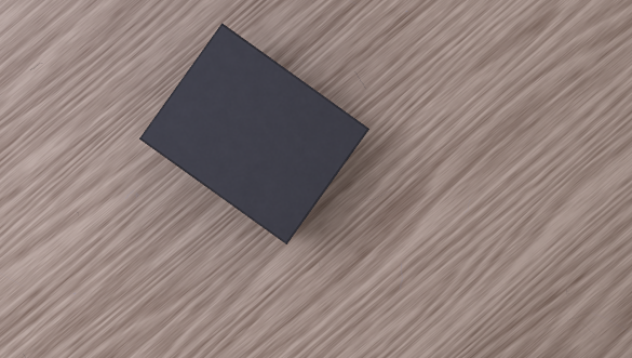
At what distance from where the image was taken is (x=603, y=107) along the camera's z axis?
0.920ft

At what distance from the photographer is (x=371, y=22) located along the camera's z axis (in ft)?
0.910

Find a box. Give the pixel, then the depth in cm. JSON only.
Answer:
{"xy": [254, 133], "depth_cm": 24.1}

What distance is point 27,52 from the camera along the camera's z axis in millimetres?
274

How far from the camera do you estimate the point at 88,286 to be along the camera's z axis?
0.910ft

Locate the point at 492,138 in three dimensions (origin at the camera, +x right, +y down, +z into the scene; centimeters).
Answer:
(6.8, -1.6, 28.0)

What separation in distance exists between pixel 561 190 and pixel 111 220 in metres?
0.174

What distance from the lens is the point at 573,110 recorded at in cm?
28.0

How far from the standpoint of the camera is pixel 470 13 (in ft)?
0.913

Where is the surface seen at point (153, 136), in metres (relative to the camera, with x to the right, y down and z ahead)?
(-0.055, -0.014, 0.241)

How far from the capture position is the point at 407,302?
281 millimetres

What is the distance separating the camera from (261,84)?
24.1cm

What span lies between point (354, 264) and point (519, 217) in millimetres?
66
